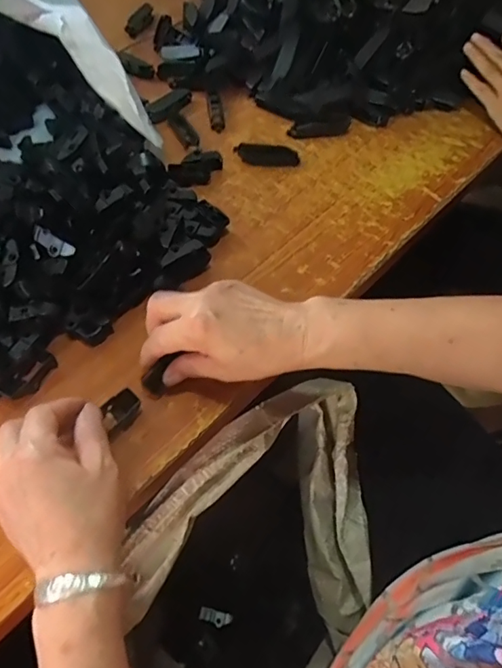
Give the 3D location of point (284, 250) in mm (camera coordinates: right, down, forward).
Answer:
(35, -86, 507)

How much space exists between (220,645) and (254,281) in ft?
1.64

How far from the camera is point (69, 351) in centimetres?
44.5

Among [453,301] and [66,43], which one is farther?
[66,43]

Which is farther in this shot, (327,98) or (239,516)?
(239,516)

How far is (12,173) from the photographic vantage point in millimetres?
488

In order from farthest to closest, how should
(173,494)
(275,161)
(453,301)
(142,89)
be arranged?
(142,89) > (275,161) > (173,494) > (453,301)

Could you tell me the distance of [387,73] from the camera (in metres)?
0.61

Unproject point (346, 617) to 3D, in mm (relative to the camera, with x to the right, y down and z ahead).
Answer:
(100, 299, 517)

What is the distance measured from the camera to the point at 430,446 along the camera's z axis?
497 mm

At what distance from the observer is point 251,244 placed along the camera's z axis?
514 mm

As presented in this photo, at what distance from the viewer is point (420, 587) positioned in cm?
42.5

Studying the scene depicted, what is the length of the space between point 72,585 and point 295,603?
1.554 ft

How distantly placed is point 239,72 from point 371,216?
0.31 m

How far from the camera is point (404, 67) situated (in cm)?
60.6

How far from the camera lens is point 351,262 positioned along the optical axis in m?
0.50

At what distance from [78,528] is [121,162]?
14.26 inches

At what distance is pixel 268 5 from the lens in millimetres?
606

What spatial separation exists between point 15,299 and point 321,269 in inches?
11.38

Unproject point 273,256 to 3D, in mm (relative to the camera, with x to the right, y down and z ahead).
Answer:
(23, -80, 504)

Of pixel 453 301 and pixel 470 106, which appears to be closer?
pixel 453 301

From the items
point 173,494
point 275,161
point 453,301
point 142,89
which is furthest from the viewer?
point 142,89

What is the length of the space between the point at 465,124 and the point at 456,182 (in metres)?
0.11
